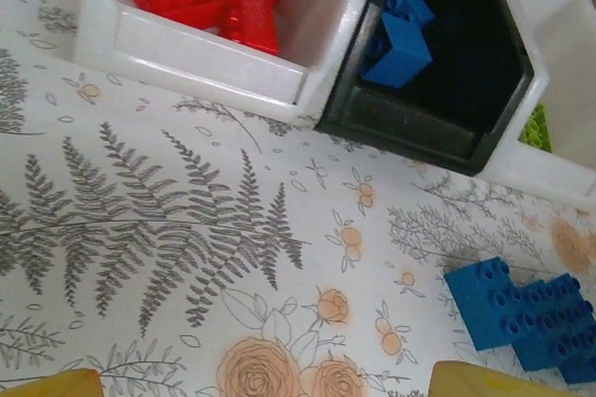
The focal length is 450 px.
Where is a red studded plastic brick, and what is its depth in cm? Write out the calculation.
Position in the image: (249, 25)
Edge pixels: (225, 8), (272, 8)
Apparent span = 272 − 225 = 47 px
Real span ≈ 2.6 cm
Depth = focal length × real span / apparent span = 450 × 2.6 / 47 = 24.9 cm
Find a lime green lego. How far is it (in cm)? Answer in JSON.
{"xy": [535, 134], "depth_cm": 34.2}
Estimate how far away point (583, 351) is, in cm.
27.2
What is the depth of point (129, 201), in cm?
20.4
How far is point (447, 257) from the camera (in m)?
0.281
